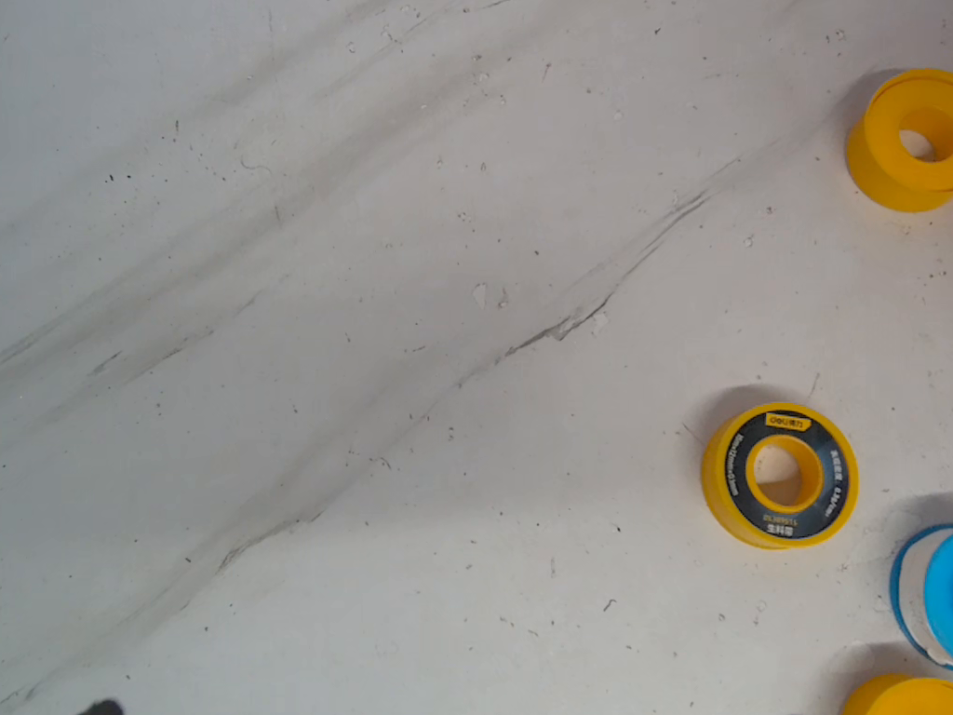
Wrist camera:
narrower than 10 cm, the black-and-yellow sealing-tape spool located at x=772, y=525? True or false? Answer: true
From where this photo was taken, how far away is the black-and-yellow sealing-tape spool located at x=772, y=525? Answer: The camera is 24.4 cm from the black-and-yellow sealing-tape spool located at x=772, y=525.
